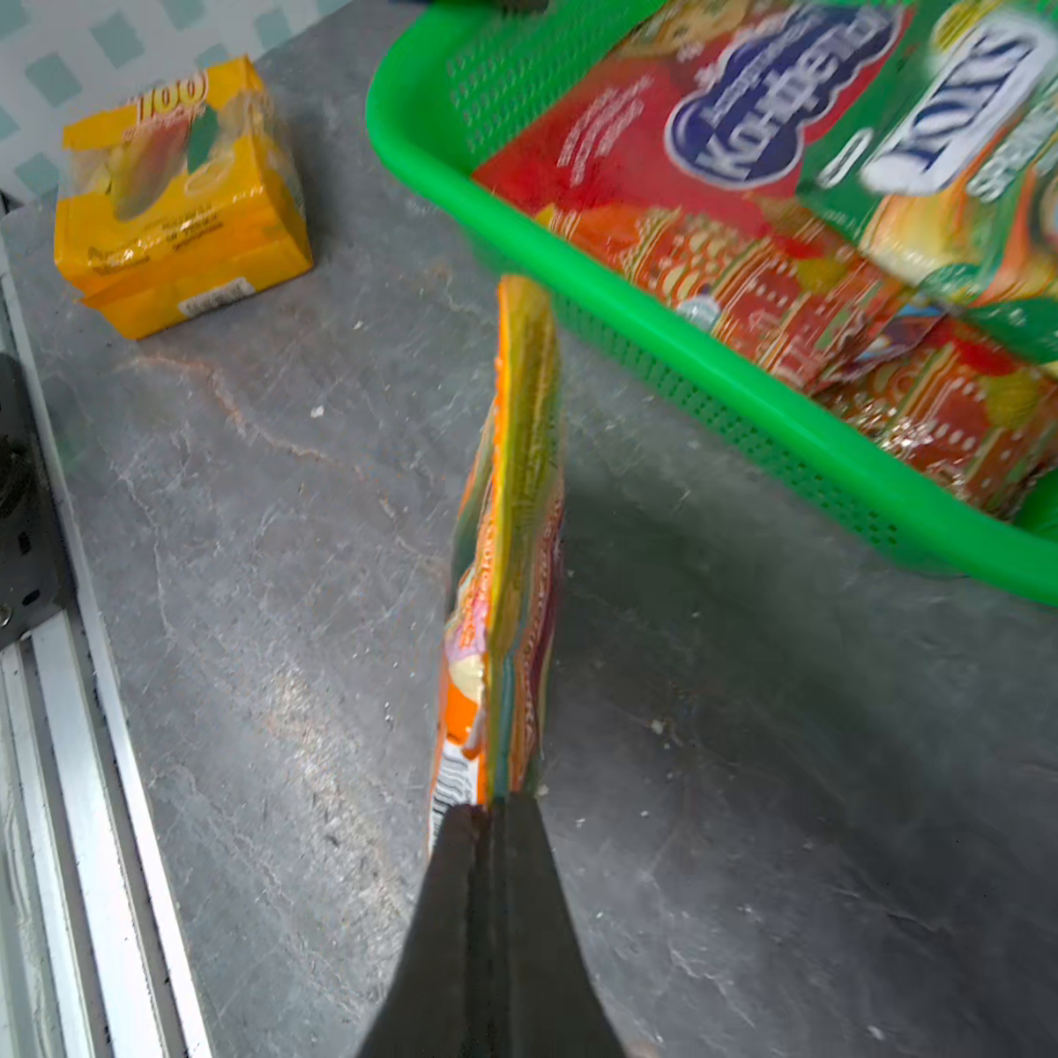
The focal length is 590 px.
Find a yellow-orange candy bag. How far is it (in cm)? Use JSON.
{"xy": [180, 222], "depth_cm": 34.0}
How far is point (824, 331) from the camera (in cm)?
24.6
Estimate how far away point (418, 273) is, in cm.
37.1
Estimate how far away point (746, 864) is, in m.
0.222
